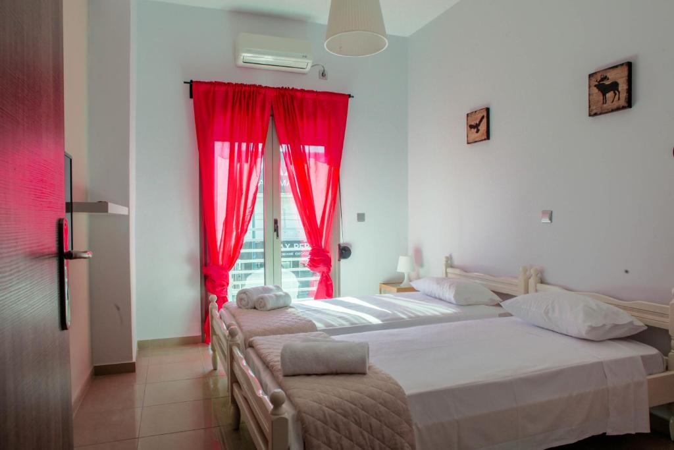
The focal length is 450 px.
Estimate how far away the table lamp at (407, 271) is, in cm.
480.1
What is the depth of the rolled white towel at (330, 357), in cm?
190.9
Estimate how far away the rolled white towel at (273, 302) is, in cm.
327.9
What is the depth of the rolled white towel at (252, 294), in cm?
338.3
